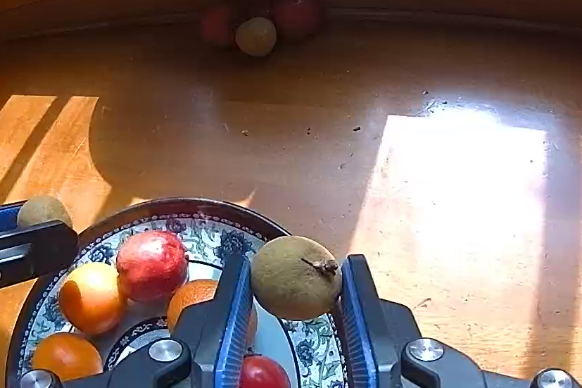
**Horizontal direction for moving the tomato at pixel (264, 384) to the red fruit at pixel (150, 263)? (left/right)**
left

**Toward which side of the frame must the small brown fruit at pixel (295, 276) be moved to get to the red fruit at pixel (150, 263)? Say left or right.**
left

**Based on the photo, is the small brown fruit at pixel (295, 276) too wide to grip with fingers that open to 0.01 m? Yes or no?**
yes

